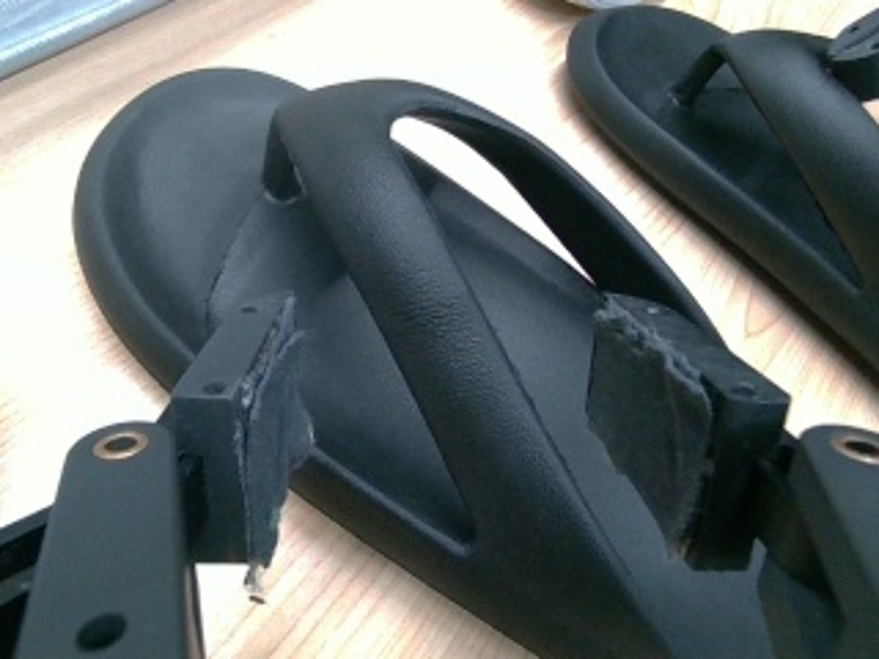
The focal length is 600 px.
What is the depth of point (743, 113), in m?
0.254
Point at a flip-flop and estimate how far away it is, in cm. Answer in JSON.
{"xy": [256, 199], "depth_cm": 18.9}
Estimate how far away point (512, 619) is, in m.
0.143
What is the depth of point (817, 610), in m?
0.062
